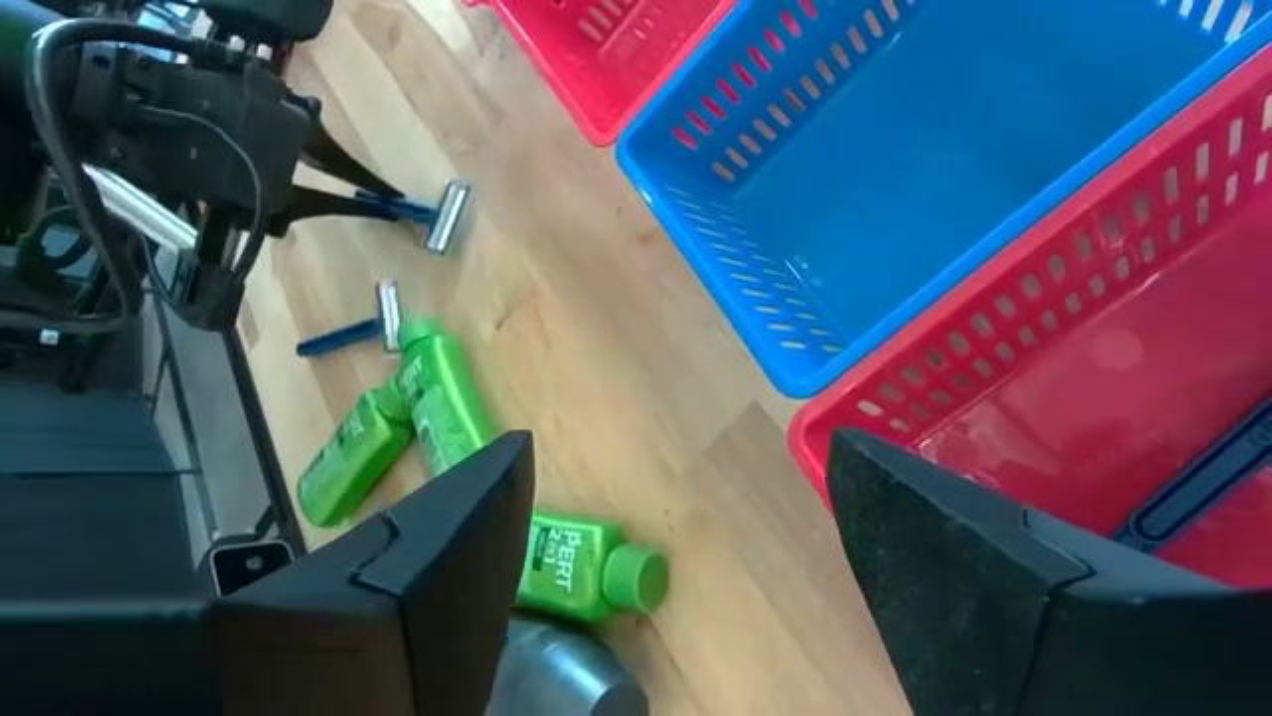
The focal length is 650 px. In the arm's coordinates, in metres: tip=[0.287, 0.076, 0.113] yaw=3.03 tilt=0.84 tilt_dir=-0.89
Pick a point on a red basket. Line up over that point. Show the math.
Red basket: pixel (1076, 378)
Where the gripper would land: (907, 473)
Error right in the picture ≈ 0.047 m
Error up in the picture ≈ 0.026 m
Picture right, in the arm's axes = (cos(yaw), sin(yaw)) = (cos(3.03), sin(3.03)) = (-0.994, 0.111)
Picture up, in the arm's axes = (-sin(yaw), cos(yaw)) = (-0.111, -0.994)
Move = error right × picture right + error up × picture up = 0.047 × (-0.994, 0.111) + 0.026 × (-0.111, -0.994) = (-0.050, -0.021) m
Target = tip + move = (0.287, 0.076) + (-0.050, -0.021) = (0.237, 0.055) m
Distance to move = √((-0.050)² + (-0.021)²) = 0.054 m
Lined up already (within 0.02 m)? 0.054 ≥ 0.02, so no
